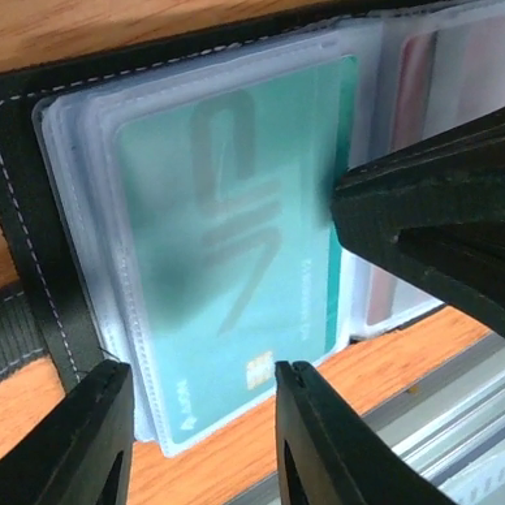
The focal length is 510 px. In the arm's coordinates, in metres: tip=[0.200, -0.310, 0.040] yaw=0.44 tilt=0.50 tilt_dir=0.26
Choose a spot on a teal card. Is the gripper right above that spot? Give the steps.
Teal card: pixel (233, 250)
Spot straight below the gripper: (167, 329)
Gap right in the picture ≈ 0.015 m
Gap up in the picture ≈ 0.016 m
Picture right, in the arm's axes = (cos(yaw), sin(yaw)) = (cos(0.44), sin(0.44)) = (0.905, 0.426)
Picture up, in the arm's axes = (-sin(yaw), cos(yaw)) = (-0.426, 0.905)
Move = gap right * picture right + gap up * picture up = 0.015 * (0.905, 0.426) + 0.016 * (-0.426, 0.905) = (0.007, 0.021) m
Target = tip + move = (0.200, -0.310) + (0.007, 0.021) = (0.207, -0.289) m
Distance to move = sqrt(0.007^2 + 0.021^2) = 0.022 m
Lined up (within 0.02 m)? 0.022 >= 0.02, so no
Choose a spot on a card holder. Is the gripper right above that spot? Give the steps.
Card holder: pixel (3, 178)
Spot straight below the gripper: (167, 329)
Gap right in the picture ≈ -0.025 m
Gap up in the picture ≈ 0.037 m
Picture right, in the arm's axes = (cos(yaw), sin(yaw)) = (cos(0.44), sin(0.44)) = (0.905, 0.426)
Picture up, in the arm's axes = (-sin(yaw), cos(yaw)) = (-0.426, 0.905)
Move = gap right * picture right + gap up * picture up = -0.025 * (0.905, 0.426) + 0.037 * (-0.426, 0.905) = (-0.038, 0.023) m
Target = tip + move = (0.200, -0.310) + (-0.038, 0.023) = (0.162, -0.287) m
Distance to move = sqrt((-0.038)^2 + 0.023^2) = 0.044 m
Lined up (within 0.02 m)? 0.044 >= 0.02, so no
